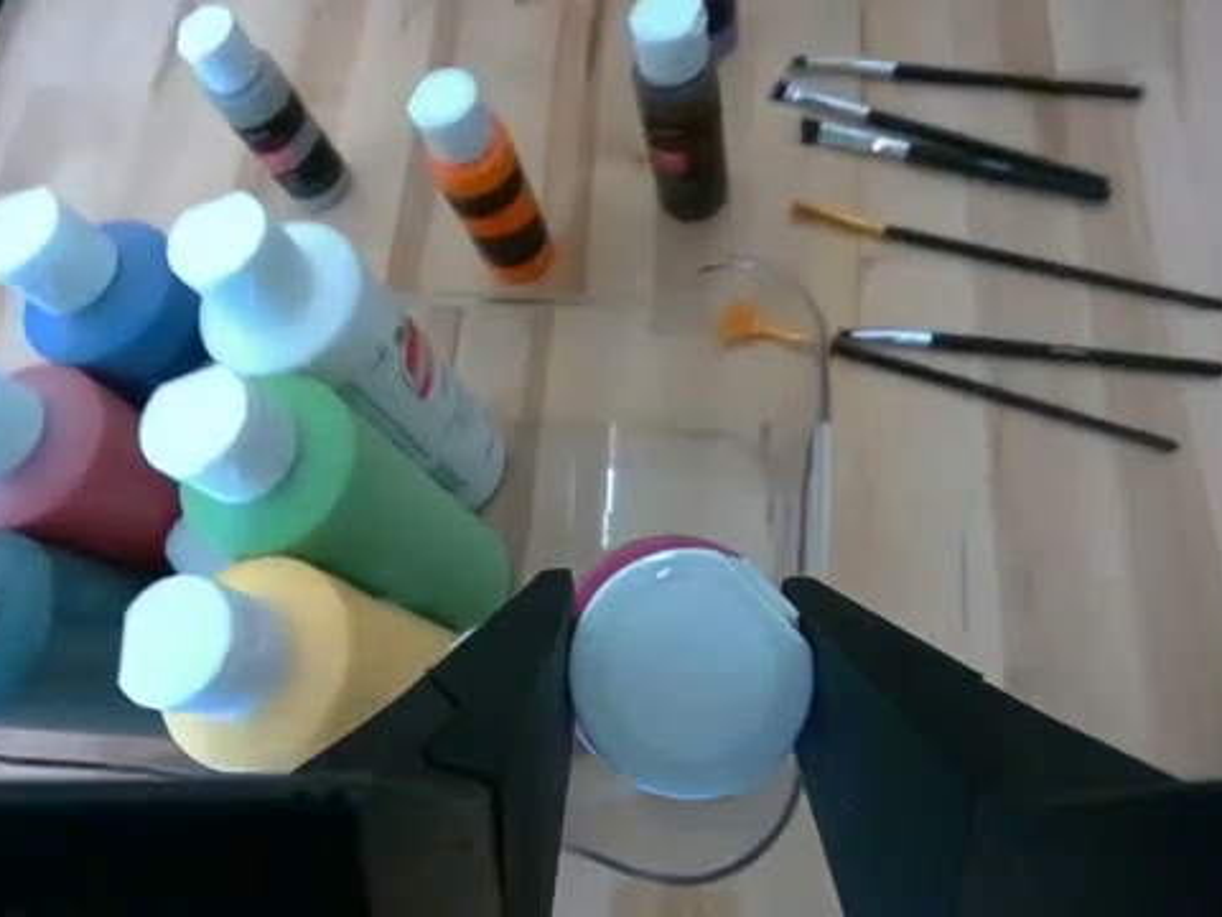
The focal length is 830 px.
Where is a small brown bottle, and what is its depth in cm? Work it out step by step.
Position in the image: (678, 85)
Opposite edges: (643, 115), (718, 102)
Apparent size = sqrt((718 - 643)^2 + (115 - 102)^2) = 76 px
Real size ≈ 2.9 cm
Distance from the camera = focal length * real size / apparent size = 830 * 2.9 / 76 = 31.7 cm
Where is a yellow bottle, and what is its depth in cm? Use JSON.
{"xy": [271, 658], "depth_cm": 17.6}
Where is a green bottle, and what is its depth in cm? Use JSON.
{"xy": [304, 487], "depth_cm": 20.2}
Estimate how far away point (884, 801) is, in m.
0.074
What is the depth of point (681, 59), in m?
0.295
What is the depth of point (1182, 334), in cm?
31.4
